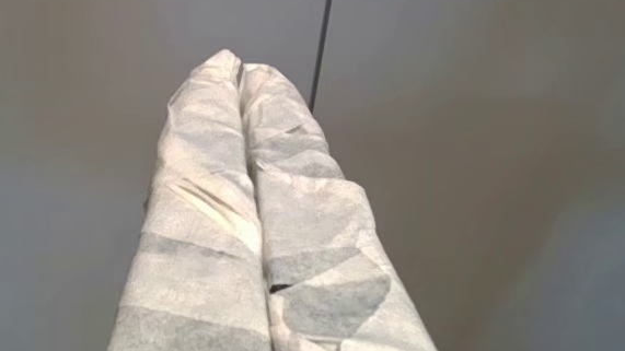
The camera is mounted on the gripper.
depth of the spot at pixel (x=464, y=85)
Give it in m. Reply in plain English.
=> In this image, the depth of the spot at pixel (x=464, y=85) is roughly 0.574 meters.
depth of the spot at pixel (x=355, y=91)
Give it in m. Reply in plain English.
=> In this image, the depth of the spot at pixel (x=355, y=91) is roughly 0.573 meters.
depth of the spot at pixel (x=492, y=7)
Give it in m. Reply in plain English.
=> In this image, the depth of the spot at pixel (x=492, y=7) is roughly 0.521 meters.
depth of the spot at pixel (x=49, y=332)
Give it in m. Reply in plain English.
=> In this image, the depth of the spot at pixel (x=49, y=332) is roughly 0.823 meters.
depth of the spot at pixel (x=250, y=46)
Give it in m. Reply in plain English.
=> In this image, the depth of the spot at pixel (x=250, y=46) is roughly 0.533 meters.
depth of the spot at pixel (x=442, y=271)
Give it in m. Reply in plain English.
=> In this image, the depth of the spot at pixel (x=442, y=271) is roughly 0.753 meters.
